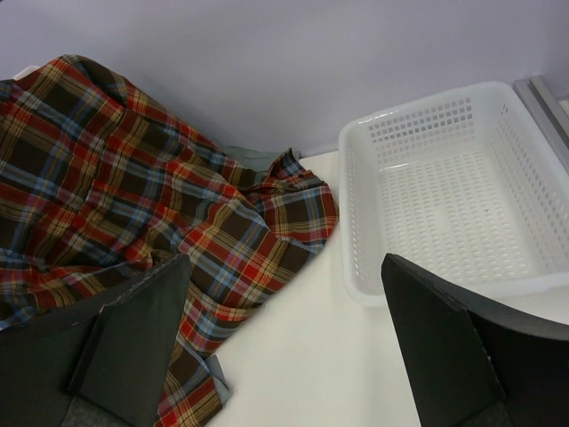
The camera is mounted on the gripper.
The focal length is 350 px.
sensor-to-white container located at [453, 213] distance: 20.8 inches
